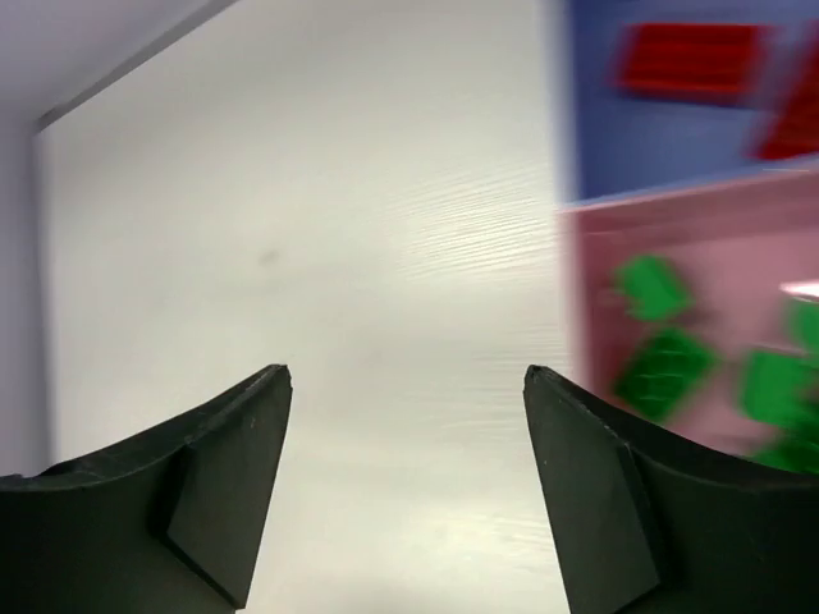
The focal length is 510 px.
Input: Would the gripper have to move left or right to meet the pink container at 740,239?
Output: Right
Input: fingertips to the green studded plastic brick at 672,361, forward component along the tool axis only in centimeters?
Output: 6.2 cm
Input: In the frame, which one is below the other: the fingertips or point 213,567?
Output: Point 213,567
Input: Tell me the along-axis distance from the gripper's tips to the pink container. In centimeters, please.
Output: 10.9 cm
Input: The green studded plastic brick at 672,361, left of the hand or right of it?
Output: Right
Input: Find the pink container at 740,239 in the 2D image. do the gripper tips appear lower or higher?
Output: Lower
